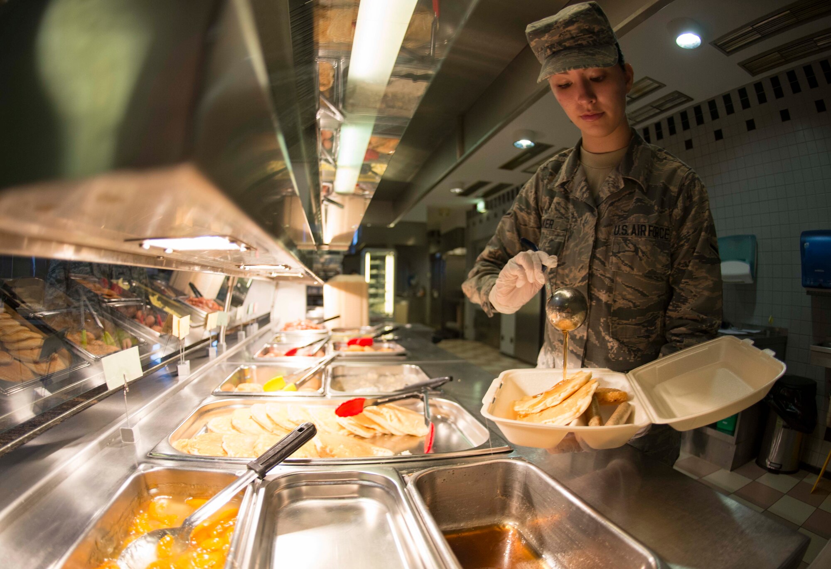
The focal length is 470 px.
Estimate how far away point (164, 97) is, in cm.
22.1
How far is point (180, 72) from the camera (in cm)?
22.1
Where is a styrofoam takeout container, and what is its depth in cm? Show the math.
Position in the image: (648, 391)
Edge pixels: (483, 416), (783, 371)
Size in the image = √((783 - 483)² + (416 - 371)²) = 303 px
Physical size ≈ 35.5 cm
Depth = focal length · physical size / size in the image = 470 · 35.5 / 303 = 55.1 cm
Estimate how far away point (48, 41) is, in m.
0.211
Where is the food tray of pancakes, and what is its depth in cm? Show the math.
Position in the image: (331, 436)
Edge pixels: (149, 453), (506, 446)
Size in the image = √((506 - 149)² + (453 - 446)²) = 357 px
Physical size ≈ 57.6 cm
Depth = focal length · physical size / size in the image = 470 · 57.6 / 357 = 75.8 cm
